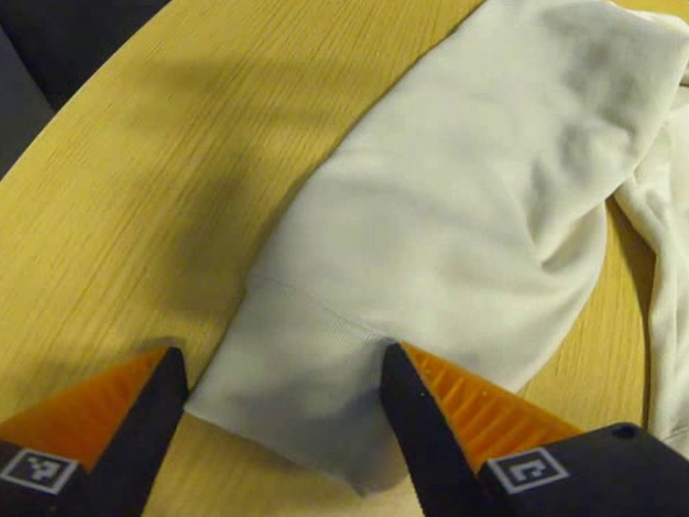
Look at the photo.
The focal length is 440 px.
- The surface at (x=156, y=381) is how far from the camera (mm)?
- Approx. 119 mm.
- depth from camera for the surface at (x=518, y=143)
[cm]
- Approx. 19.9 cm.
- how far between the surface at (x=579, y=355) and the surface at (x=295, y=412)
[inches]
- Approx. 4.6 in.
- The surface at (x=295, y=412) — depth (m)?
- Approx. 0.140 m.
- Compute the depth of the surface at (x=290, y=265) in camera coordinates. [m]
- Approx. 0.159 m.
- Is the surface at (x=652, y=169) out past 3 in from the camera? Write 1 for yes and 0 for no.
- 1
